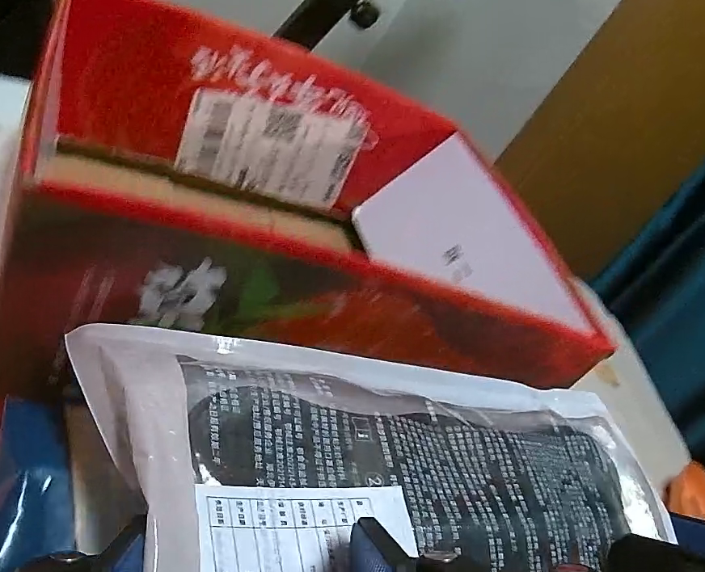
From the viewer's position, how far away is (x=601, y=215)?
96.6cm

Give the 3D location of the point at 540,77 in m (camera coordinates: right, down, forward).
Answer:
(0.300, -0.332, 0.880)

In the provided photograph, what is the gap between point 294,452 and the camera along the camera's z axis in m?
0.17

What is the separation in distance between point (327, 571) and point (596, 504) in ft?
0.42

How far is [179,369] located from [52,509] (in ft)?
0.22

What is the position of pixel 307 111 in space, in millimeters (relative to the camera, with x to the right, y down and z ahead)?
(-29, -124, 417)

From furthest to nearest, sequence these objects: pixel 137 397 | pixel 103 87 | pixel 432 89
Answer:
1. pixel 432 89
2. pixel 103 87
3. pixel 137 397

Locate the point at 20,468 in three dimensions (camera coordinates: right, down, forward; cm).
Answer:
(-11.1, 5.9, 17.4)

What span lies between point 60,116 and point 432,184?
0.27 metres

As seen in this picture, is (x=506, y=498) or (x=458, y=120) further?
(x=458, y=120)

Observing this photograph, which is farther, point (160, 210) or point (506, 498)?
point (506, 498)

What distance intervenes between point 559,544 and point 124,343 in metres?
0.16

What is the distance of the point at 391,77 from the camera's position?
4.063ft

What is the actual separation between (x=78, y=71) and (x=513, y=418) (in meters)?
0.32

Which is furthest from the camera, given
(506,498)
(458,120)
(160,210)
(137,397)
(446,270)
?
(458,120)

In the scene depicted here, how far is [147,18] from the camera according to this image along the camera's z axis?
33.4 centimetres

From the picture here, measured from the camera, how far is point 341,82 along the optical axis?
1.345ft

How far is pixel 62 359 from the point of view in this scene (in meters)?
0.20

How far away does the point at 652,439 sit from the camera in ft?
1.96

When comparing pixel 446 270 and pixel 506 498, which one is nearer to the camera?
pixel 506 498

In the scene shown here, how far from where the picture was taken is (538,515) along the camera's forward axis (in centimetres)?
20.0

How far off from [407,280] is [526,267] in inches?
7.04

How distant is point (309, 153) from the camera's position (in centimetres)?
44.0
